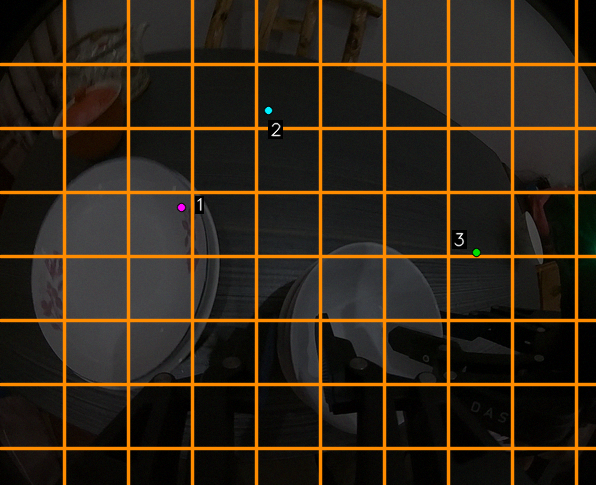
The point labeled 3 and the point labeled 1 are three hundred eighty-one millimetres apart.
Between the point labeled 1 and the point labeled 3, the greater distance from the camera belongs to the point labeled 3.
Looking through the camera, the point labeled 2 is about two hundred forty-three millimetres away.
